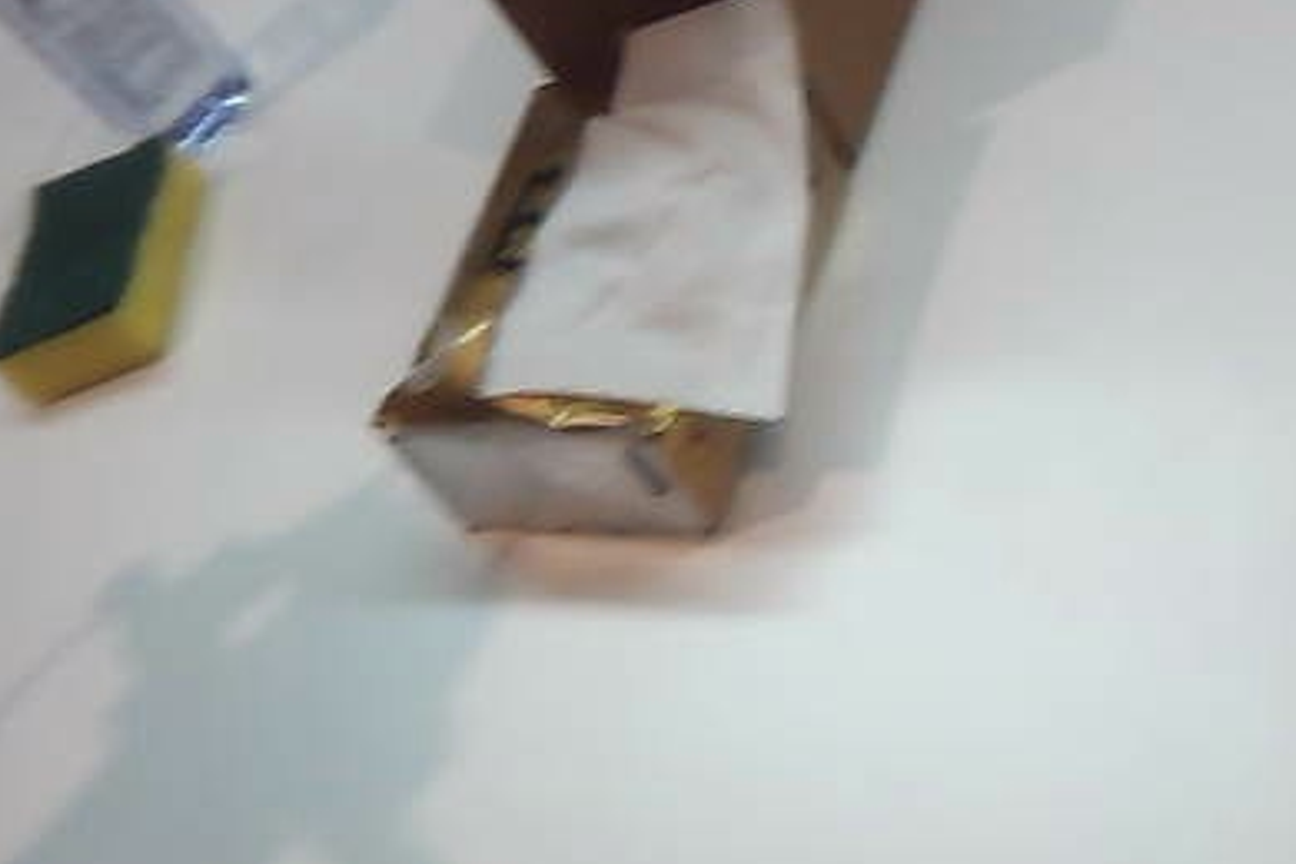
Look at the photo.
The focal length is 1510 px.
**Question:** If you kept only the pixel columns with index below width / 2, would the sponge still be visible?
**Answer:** Yes

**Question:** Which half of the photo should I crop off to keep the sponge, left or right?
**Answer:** Right

